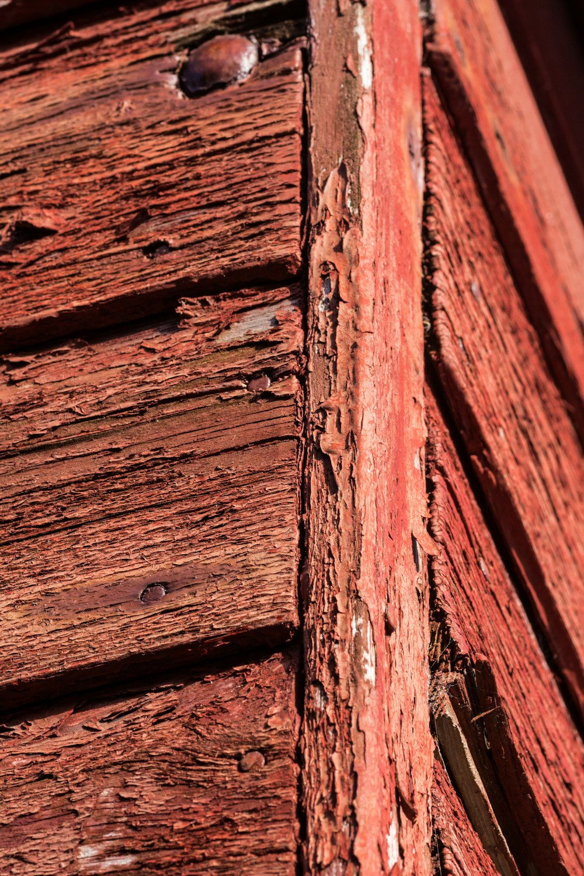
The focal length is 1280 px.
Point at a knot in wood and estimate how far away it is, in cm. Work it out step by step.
Location: (218, 63)
Endpoints: (180, 83), (257, 44)
Size in pixels = √((257 − 180)² + (83 − 44)²) = 86 px
True size ≈ 2.5 cm
Depth = focal length × true size ÷ size in pixels = 1280 × 2.5 ÷ 86 = 37.2 cm
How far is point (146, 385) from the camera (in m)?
0.328
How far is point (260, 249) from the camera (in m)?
0.332
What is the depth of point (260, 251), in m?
0.332
